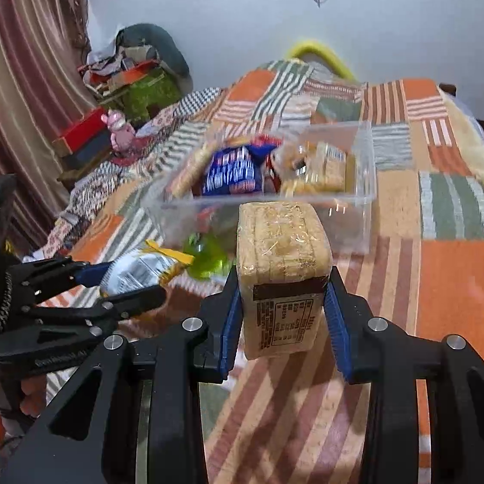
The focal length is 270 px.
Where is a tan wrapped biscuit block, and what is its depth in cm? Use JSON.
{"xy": [283, 252], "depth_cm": 9.6}
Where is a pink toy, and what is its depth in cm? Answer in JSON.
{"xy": [120, 132], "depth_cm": 99.6}
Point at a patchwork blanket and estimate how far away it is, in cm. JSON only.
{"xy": [470, 278], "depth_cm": 19.0}
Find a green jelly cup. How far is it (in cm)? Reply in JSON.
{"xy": [208, 256], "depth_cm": 26.1}
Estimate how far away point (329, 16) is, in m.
1.201
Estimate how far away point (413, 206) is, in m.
0.270
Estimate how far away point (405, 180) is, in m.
0.307
